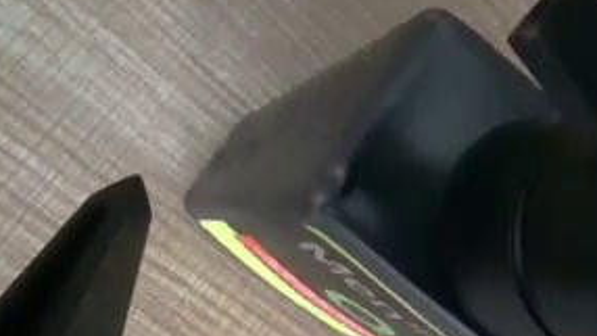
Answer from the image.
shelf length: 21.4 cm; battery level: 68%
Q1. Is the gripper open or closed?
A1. It looks open.

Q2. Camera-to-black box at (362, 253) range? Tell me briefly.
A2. Roughly 3.7 inches from the viewpoint.

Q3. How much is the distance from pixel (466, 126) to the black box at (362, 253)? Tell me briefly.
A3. approx 1.0 inches

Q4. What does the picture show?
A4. A close view of a black, box-like object with yellow-green and red stripes and some lettering, on a brownish-grey streaked surface, with a dark pointed finger at the lower left.

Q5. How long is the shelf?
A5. 21.4 cm

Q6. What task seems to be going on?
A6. The gripper seems to be reaching toward a black object on a surface, perhaps to pick it up.

